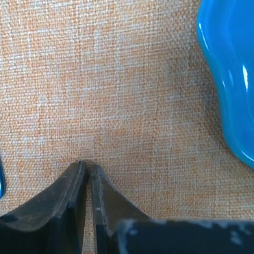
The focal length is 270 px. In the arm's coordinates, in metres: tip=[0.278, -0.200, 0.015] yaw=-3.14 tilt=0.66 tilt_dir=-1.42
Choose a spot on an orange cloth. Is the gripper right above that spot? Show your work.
Orange cloth: at (99, 75)
Where the gripper would land: (87, 167)
Gap right in the picture ~ 0.007 m
Gap up in the picture ~ 0.050 m
Picture right, in the arm's axes = (cos(yaw), sin(yaw)) = (cos(-3.14), sin(-3.14)) = (-1.000, -0.002)
Picture up, in the arm's axes = (-sin(yaw), cos(yaw)) = (0.002, -1.000)
Move = gap right * picture right + gap up * picture up = 0.007 * (-1.000, -0.002) + 0.050 * (0.002, -1.000) = (-0.007, -0.050) m
New position = tip + move = (0.278, -0.200) + (-0.007, -0.050) = (0.271, -0.250) m
Distance to move = sqrt((-0.007)**2 + (-0.050)**2) = 0.050 m
Lined up (within 0.02 m)? 0.050 >= 0.02, so no
